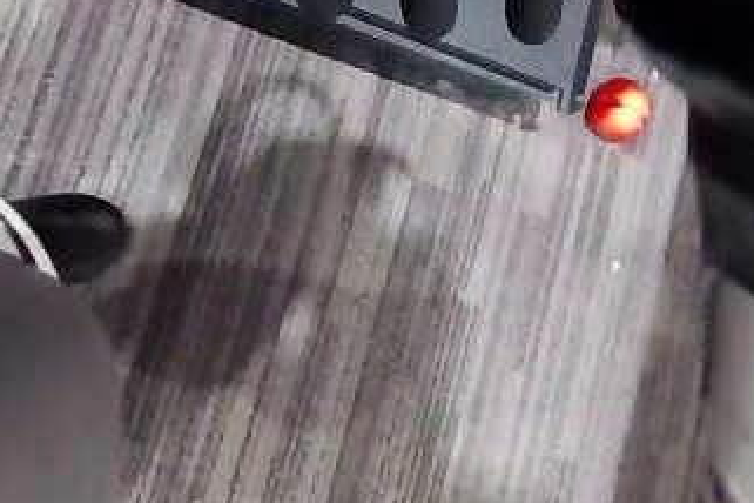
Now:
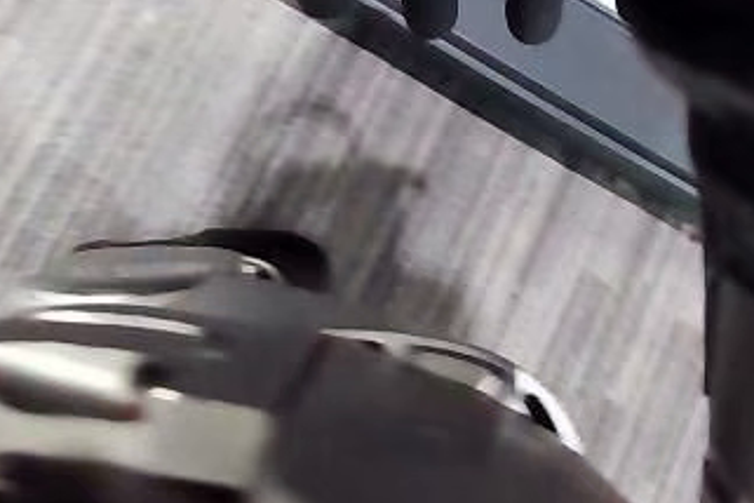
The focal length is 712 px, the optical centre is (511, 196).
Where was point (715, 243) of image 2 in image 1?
on the gripper
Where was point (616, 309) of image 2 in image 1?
[433, 202]
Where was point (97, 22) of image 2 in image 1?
out of view
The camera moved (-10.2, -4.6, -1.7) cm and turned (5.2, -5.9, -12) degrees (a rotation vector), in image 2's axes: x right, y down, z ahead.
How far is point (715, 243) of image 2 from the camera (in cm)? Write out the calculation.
Same point in image 1: it moves with the camera, so can't triangulate
Depth by eye ≈ 8.3 cm
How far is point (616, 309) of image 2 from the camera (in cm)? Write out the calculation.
Same point in image 1: (433, 202)
Lens distortion: small
Without the rotation = (433, 202) rotated by (-5.2, 5.9, 12) degrees = (500, 257)
Disparity in x = 500 − 616 = -116 px
Pixels from centre = 500 − 511 = -11 px
Depth = (focal length × move right − pixels from centre × move ahead) ÷ disparity = (712 × (-10.2) − (-11) × (-1.7)) ÷ (-116) = (-7262.4 − 18.7) ÷ (-116) = -7281.1 ÷ (-116) = 62.8 cm
